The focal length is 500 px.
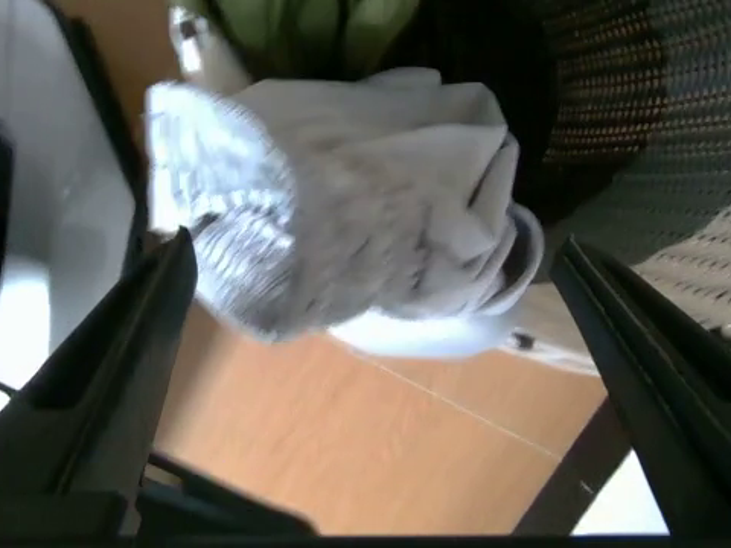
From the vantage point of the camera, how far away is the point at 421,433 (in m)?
0.682

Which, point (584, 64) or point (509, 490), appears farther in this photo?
point (509, 490)

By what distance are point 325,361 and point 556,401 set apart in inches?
13.33

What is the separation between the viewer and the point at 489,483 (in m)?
0.727

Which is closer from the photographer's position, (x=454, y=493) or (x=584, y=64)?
(x=584, y=64)

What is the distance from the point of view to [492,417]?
0.691 meters

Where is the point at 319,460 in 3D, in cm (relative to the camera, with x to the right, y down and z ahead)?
(-6.3, 25.2, 66.9)

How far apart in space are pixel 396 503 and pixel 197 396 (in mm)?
323

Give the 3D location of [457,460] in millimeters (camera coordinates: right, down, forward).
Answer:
(130, 263, 704)

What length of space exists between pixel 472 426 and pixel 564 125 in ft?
1.336

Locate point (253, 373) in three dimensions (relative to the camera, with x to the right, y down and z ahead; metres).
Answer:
(-0.141, 0.125, 0.620)

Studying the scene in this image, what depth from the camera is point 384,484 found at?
2.288 feet

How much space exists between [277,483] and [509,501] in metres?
0.346

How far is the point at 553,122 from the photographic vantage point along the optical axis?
601mm

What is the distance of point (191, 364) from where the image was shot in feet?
1.991

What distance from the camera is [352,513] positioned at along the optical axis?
701mm

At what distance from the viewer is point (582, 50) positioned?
1.858 ft

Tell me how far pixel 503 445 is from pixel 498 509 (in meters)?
0.115

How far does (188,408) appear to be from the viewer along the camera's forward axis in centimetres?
61.6

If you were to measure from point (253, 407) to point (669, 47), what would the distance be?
2.006 ft
